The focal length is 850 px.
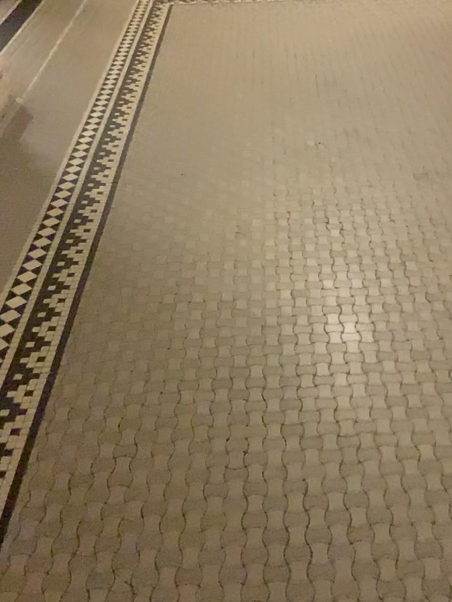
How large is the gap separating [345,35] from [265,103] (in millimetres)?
912

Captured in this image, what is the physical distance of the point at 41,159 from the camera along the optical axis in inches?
120

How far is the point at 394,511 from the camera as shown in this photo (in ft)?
5.38

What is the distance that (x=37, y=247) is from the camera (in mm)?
2537

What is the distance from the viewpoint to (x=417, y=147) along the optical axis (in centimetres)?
294

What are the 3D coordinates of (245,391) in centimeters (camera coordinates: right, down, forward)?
(5, 20, 195)

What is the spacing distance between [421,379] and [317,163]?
3.77ft

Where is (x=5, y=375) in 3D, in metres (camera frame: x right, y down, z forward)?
(-0.52, 0.17, 2.06)

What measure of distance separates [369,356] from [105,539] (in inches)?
29.6

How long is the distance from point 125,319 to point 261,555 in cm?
82

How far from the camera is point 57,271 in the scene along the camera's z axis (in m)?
2.42

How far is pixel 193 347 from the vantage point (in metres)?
2.10

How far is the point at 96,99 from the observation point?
3477 mm

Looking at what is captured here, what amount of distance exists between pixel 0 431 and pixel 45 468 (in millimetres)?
162

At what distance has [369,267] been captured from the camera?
2.33 meters

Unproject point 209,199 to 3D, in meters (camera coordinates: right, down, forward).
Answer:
(-0.05, -0.33, 2.71)

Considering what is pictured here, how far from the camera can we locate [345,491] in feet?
5.54
